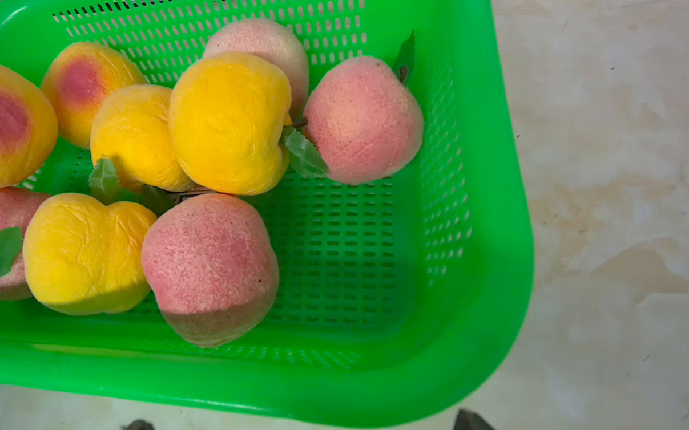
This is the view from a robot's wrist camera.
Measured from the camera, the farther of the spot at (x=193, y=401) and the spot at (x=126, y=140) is the spot at (x=126, y=140).
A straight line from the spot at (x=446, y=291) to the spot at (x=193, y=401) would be 5 inches long.
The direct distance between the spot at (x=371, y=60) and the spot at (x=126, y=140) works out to 6 inches.
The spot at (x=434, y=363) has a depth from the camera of 6 inches.
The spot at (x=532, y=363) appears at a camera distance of 9 inches.
